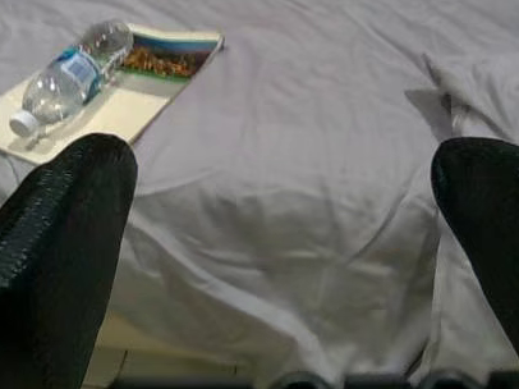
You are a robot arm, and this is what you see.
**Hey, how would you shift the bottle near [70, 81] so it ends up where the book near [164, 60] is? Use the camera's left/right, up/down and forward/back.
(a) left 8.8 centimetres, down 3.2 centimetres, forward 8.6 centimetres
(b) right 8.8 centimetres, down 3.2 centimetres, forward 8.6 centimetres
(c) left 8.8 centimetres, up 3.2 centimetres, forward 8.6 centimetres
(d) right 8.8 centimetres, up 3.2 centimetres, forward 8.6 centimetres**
(d)

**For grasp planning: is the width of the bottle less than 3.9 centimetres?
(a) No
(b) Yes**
(a)

